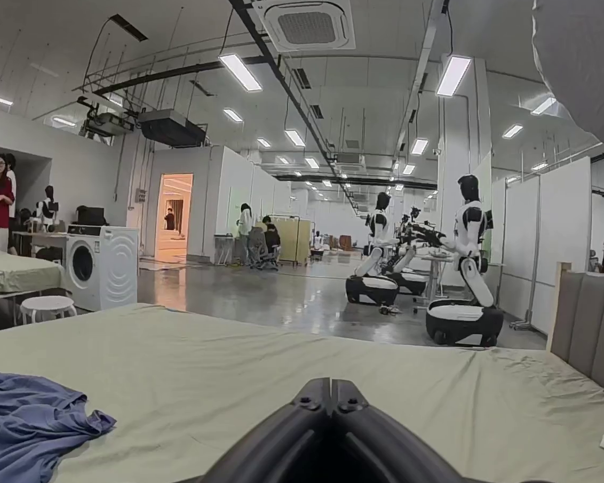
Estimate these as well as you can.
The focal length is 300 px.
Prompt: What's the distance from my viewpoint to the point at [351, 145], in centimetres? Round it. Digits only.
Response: 866

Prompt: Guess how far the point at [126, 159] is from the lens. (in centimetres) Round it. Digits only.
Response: 730

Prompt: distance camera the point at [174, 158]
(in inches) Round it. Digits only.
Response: 311

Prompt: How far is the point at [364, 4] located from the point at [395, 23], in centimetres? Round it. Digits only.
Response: 79

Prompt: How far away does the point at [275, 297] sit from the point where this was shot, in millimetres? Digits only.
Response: 4456

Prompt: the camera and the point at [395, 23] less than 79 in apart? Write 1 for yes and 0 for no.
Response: 0

